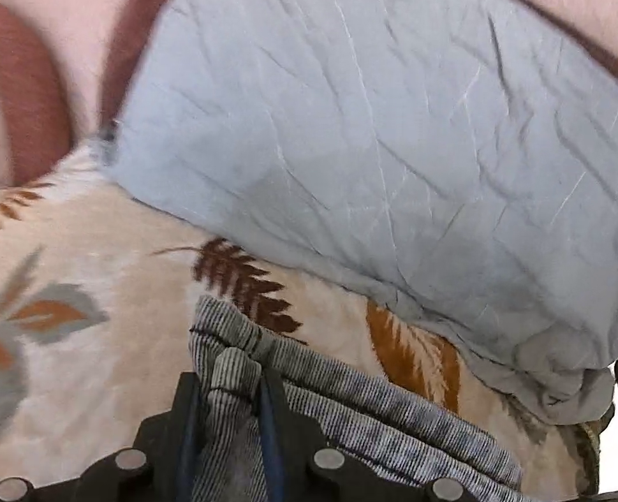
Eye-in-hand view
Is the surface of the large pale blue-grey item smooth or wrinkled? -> Wrinkled
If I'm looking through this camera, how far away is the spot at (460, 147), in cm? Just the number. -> 31.1
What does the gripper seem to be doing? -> Handling a striped garment
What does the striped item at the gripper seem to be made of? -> Woven fabric
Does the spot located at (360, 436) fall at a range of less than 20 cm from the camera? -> yep
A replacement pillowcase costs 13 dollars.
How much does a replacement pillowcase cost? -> 13 dollars
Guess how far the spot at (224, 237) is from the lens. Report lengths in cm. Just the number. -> 35.6
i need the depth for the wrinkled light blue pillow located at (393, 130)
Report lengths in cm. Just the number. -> 32.4
